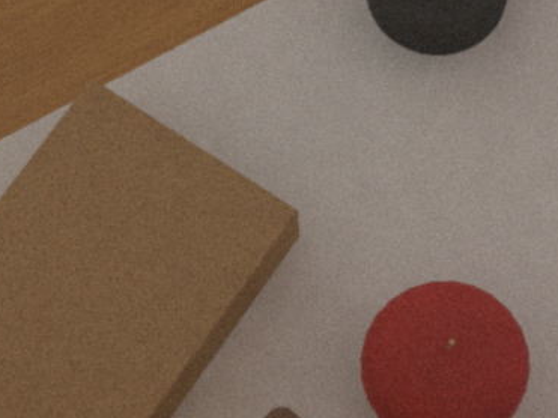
**Question:** depth from camera for pixel (524,290)
[cm]
**Answer:** 79.7 cm.

**Question:** Give me the direct distance from the box at pixel (89,302) to pixel (524,290). [cm]
**Answer:** 21.9 cm.

**Question:** camera to pixel (280,278) distance pls
[cm]
**Answer:** 80.3 cm.

**Question:** Tell me the distance from the viewpoint to the box at pixel (89,302). [cm]
**Answer:** 75.7 cm.

**Question:** Please report the distance between the lens and pixel (92,304). [cm]
**Answer:** 75.7 cm.

**Question:** Pixel (155,307) closer than 30 cm to the lens? Reply YES or NO.
**Answer:** NO.

**Question:** Quick one: depth of pixel (18,311)? [cm]
**Answer:** 75.7 cm.

